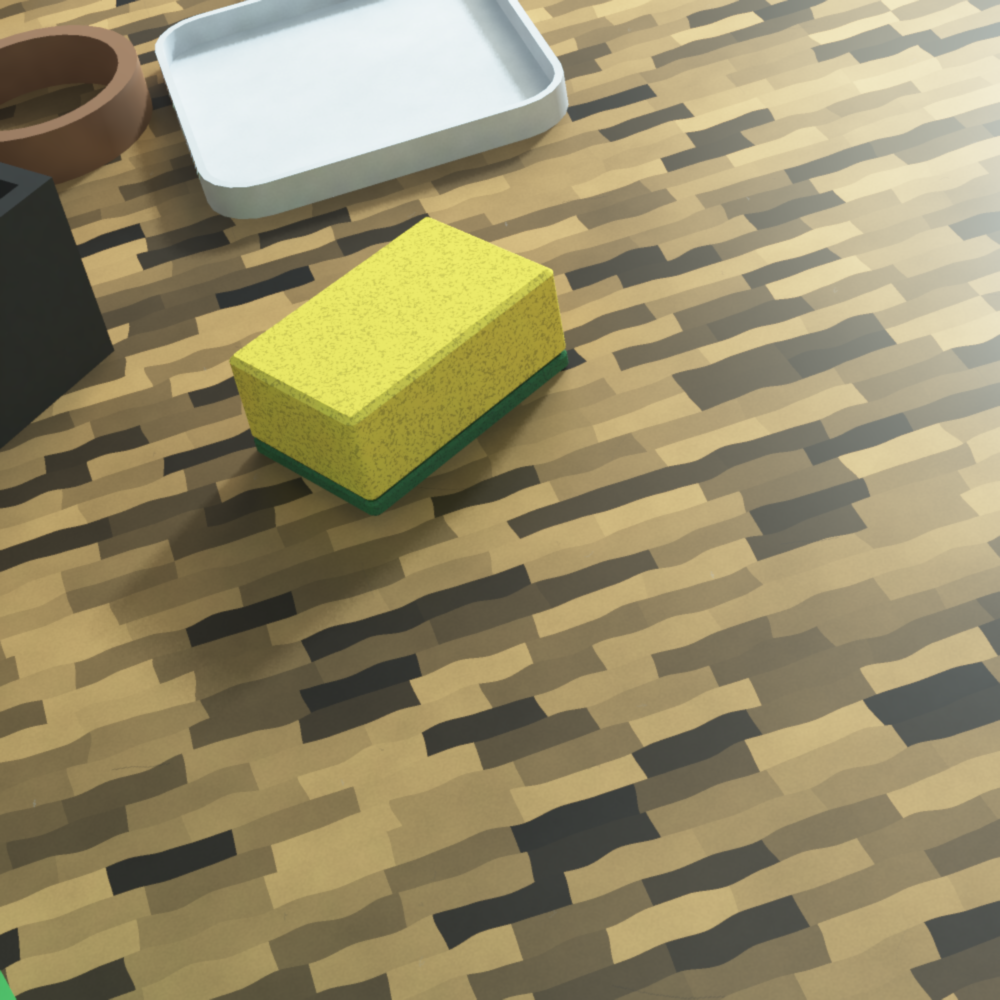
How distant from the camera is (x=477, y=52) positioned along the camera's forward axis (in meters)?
0.848

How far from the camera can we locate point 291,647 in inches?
23.91

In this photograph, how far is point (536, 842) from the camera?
53.8 centimetres

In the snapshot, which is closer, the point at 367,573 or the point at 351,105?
the point at 367,573

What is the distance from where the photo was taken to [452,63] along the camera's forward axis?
0.845 meters

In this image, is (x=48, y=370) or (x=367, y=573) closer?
(x=367, y=573)

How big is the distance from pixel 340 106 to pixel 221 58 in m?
0.078

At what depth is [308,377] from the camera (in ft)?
2.091

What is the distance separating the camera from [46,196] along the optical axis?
687 mm

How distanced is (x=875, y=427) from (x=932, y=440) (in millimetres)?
19

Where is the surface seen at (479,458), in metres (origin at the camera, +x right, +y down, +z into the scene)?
(-0.007, -0.013, 0.658)

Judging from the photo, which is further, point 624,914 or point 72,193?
point 72,193

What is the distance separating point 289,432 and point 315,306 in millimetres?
45

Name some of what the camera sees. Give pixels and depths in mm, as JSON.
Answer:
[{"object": "tray", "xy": [350, 93], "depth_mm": 840}]

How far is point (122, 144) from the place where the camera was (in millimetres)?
837

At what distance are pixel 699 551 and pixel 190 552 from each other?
16.3 cm

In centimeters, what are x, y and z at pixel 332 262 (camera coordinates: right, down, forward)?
(-6.2, -8.9, 75.5)

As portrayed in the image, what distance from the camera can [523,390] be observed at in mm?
673
